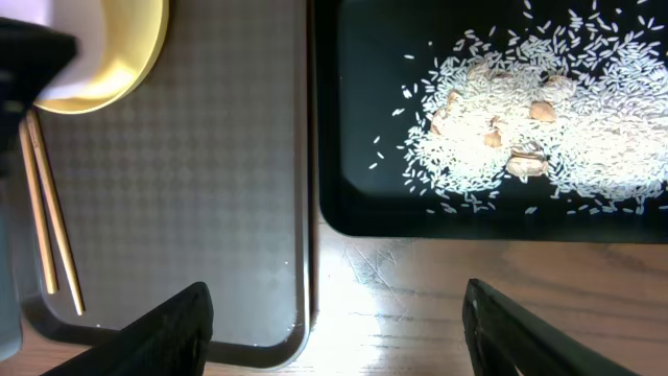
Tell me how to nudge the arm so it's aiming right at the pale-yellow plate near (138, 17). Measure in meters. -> 0.159 left / 0.083 up
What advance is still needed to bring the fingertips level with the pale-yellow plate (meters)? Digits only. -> 0.234
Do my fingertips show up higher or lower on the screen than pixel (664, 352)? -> higher
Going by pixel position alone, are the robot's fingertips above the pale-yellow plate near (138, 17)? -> no
